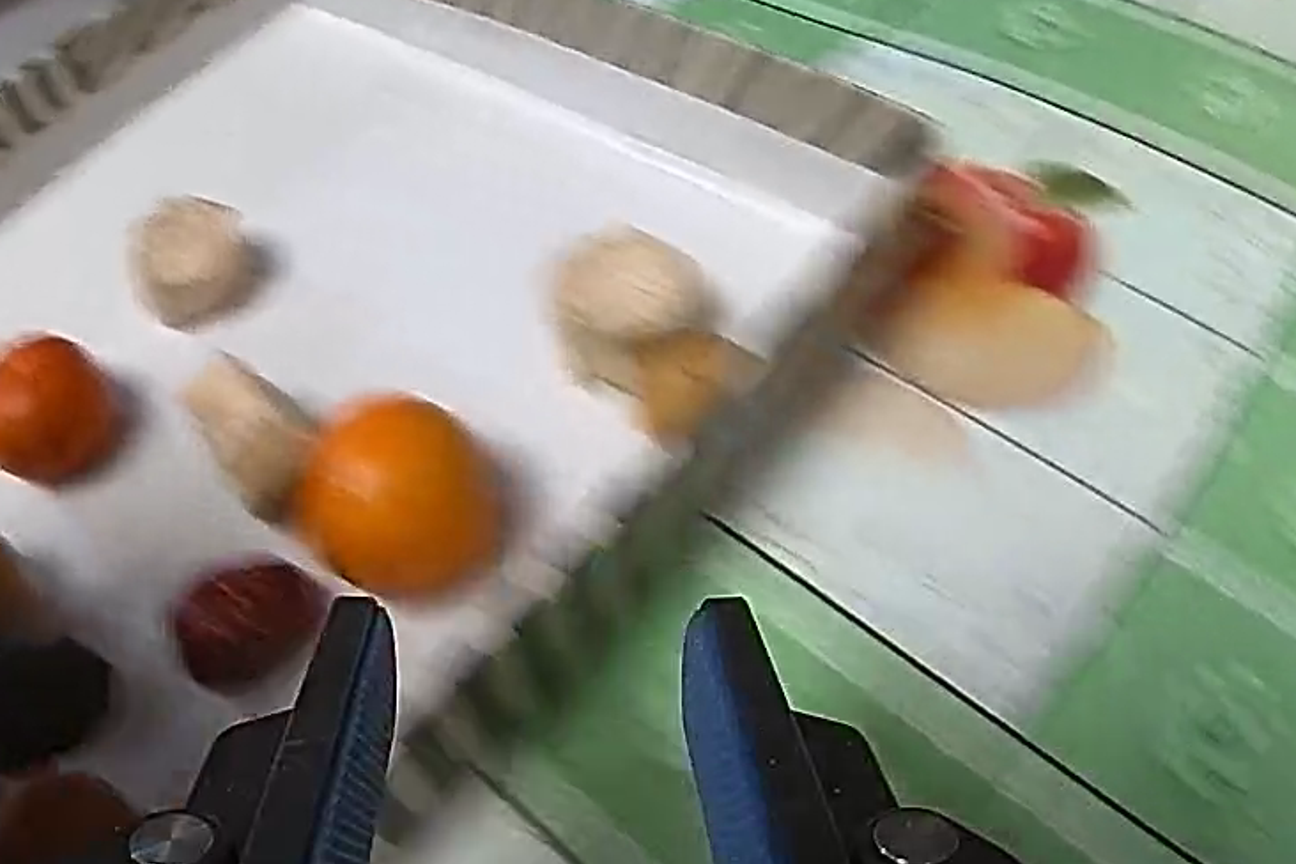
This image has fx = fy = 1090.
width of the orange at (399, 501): 0.032 metres
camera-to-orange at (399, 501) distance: 0.175 metres
